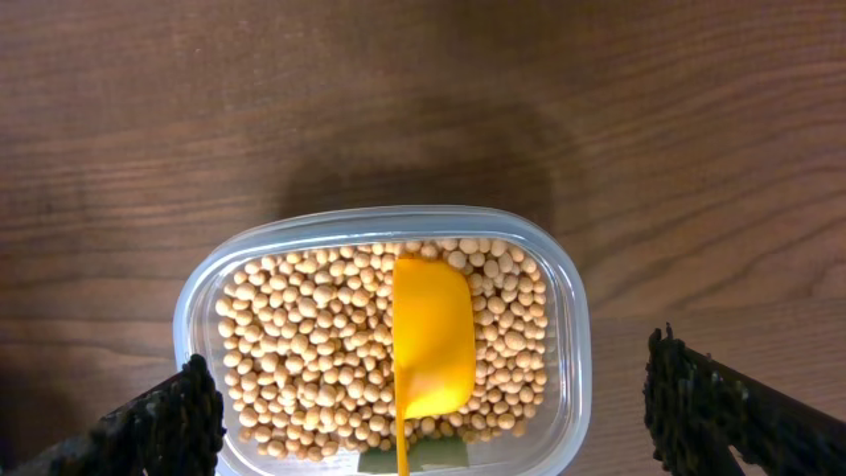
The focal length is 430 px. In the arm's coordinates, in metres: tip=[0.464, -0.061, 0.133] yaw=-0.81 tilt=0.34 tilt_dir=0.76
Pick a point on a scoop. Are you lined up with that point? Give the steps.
Scoop: pixel (432, 308)
Where the gripper would land: (419, 311)
Gap right in the image ≈ 0.005 m
Gap up in the image ≈ 0.001 m
Image right, in the arm's axes = (cos(yaw), sin(yaw)) = (cos(-0.81), sin(-0.81)) = (0.689, -0.724)
Image up, in the arm's axes = (-sin(yaw), cos(yaw)) = (0.724, 0.689)
Move = gap right × image right + gap up × image up = 0.005 × (0.689, -0.724) + 0.001 × (0.724, 0.689) = (0.004, -0.003) m
Target = tip + move = (0.464, -0.061) + (0.004, -0.003) = (0.468, -0.064) m
Length of the move = √(0.004² + (-0.003)²) = 0.005 m
Lined up (within 0.02 m)? 0.005 < 0.02, so yes
